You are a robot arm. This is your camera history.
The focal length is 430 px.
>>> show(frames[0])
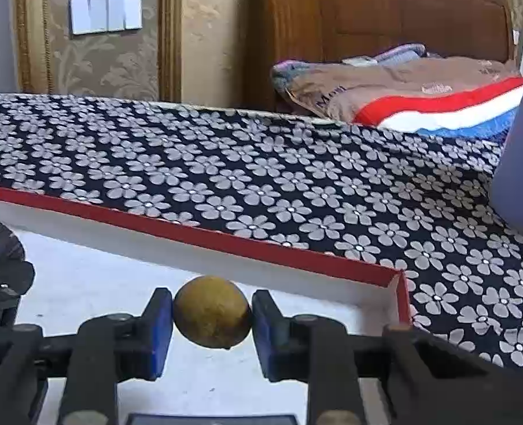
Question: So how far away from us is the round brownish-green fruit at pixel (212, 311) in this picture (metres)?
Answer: 0.133

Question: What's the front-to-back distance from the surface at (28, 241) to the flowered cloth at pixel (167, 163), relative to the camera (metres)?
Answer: 0.147

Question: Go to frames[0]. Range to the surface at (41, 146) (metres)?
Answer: 0.457

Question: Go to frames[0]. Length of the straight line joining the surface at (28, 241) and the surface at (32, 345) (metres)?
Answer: 0.259

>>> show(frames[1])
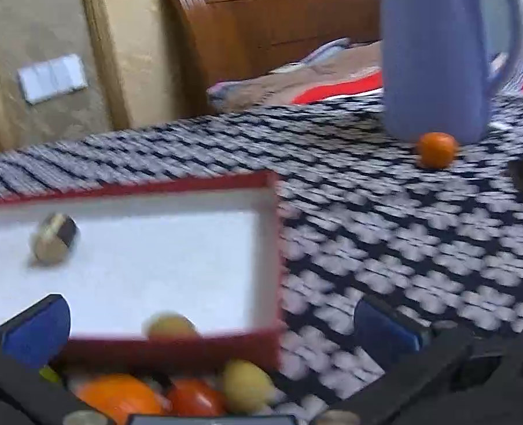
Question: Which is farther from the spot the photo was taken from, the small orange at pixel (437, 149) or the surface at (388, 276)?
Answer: small orange at pixel (437, 149)

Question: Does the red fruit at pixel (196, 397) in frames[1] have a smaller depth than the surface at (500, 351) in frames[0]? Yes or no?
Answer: yes

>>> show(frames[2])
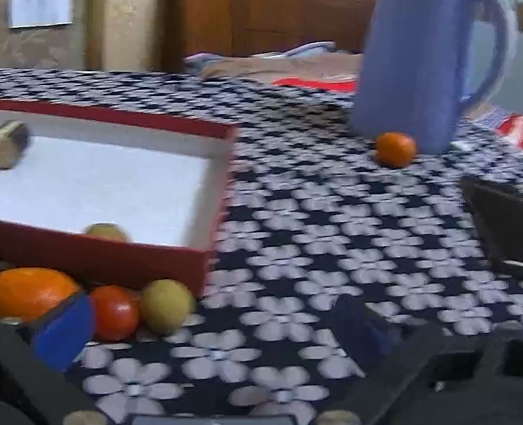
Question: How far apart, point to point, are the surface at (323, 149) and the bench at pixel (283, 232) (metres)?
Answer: 0.191

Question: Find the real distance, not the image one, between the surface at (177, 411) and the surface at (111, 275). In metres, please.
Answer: 0.093

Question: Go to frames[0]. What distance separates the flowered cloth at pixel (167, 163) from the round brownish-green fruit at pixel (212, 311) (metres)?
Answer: 0.333

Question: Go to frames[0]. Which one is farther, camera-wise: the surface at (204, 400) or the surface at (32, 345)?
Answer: surface at (204, 400)

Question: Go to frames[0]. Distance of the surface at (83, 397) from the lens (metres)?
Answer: 0.061

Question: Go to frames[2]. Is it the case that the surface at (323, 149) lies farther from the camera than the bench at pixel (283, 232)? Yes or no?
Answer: yes

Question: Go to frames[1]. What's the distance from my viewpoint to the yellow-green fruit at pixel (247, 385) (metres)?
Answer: 0.194

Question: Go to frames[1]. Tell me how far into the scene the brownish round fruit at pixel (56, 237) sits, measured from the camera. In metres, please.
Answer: 0.330

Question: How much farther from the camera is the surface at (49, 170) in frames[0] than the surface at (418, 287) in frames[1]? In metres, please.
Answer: 0.141

